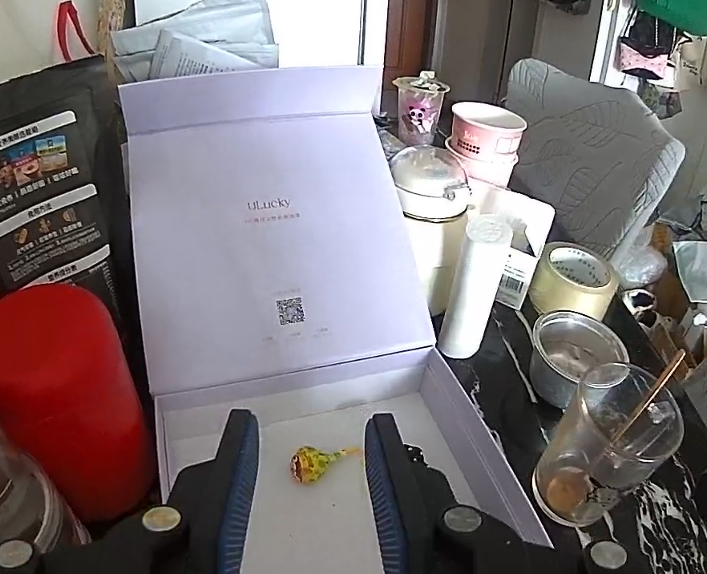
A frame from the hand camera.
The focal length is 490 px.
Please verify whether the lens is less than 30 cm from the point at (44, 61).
no
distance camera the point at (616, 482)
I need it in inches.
It's roughly 10.7 in from the lens.
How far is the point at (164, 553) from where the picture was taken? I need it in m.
Approximately 0.068 m.
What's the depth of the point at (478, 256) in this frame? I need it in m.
Looks like 0.398 m.
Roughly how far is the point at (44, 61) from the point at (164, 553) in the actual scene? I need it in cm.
That's roughly 75.3 cm.
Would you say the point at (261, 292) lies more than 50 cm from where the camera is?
no
